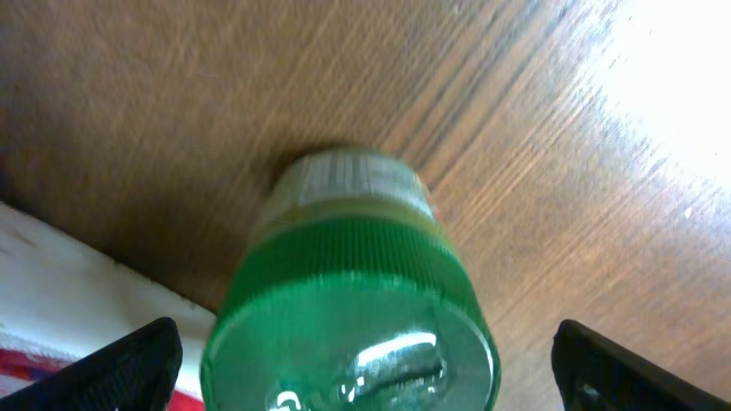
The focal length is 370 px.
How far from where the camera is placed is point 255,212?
0.505 ft

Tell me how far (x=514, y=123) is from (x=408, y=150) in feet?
0.136

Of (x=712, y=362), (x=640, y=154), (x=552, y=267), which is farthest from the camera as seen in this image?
(x=712, y=362)

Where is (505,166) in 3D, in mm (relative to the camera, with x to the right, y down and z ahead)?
(57, -15, 148)

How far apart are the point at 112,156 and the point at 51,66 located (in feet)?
0.115

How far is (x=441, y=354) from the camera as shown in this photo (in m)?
0.078

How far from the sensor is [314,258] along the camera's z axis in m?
0.076

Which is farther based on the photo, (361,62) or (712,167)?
(712,167)

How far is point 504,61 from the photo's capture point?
13.1 cm

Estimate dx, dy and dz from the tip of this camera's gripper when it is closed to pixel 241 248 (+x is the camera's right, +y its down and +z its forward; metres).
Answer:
(-0.052, -0.016, 0.066)

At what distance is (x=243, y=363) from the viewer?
77 millimetres

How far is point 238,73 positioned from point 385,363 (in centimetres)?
10.8

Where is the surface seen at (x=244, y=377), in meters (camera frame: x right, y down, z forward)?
(-0.025, 0.037, 0.078)

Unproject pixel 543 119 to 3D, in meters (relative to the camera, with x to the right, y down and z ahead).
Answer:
(0.069, -0.032, 0.141)

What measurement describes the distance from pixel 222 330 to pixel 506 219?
0.125 meters

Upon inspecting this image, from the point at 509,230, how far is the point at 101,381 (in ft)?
0.485

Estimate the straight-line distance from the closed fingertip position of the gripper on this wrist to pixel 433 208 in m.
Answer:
0.075

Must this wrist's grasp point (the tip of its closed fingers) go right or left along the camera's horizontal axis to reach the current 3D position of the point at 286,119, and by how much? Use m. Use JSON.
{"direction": "left", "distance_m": 0.028}

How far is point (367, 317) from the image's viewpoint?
7.4 centimetres

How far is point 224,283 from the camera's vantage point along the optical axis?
16.9 cm

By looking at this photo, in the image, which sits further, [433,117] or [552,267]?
[552,267]

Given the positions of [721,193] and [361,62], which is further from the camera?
[721,193]

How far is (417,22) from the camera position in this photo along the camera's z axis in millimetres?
125

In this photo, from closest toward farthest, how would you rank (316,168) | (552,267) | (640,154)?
(316,168), (640,154), (552,267)

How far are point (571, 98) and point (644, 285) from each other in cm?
10.5

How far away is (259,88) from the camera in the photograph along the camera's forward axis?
13.3 centimetres

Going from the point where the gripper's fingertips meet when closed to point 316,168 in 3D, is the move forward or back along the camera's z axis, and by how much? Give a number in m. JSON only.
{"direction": "forward", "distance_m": 0.030}
